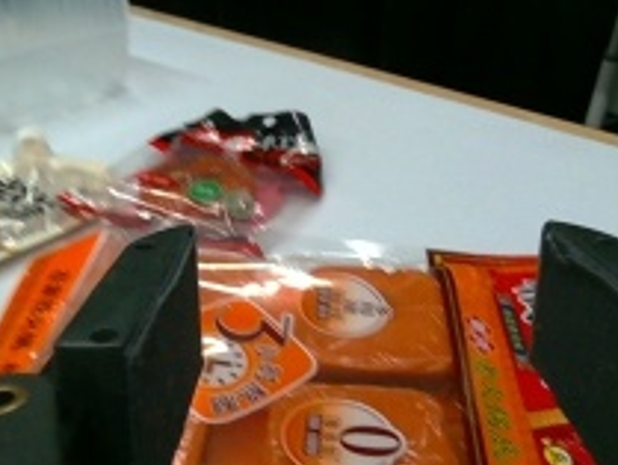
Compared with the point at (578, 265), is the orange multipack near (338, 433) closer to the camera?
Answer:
no
